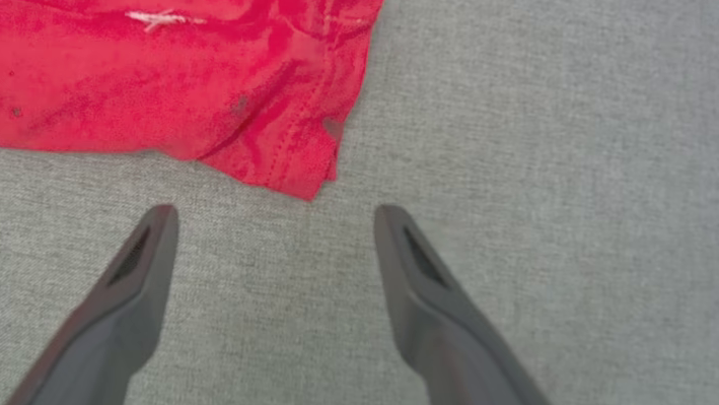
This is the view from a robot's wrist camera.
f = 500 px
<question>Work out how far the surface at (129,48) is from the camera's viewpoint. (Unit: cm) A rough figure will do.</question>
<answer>Looks like 15 centimeters.</answer>
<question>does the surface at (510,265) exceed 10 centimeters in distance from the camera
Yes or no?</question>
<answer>yes</answer>
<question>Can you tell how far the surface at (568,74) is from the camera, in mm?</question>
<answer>Roughly 209 millimeters from the viewpoint.</answer>
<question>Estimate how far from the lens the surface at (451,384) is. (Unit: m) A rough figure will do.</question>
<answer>Looks like 0.08 meters.</answer>
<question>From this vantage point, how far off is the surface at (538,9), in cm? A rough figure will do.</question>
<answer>Somewhere near 21 centimeters.</answer>
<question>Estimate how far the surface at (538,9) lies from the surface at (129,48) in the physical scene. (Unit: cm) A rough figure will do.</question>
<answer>~16 centimeters</answer>
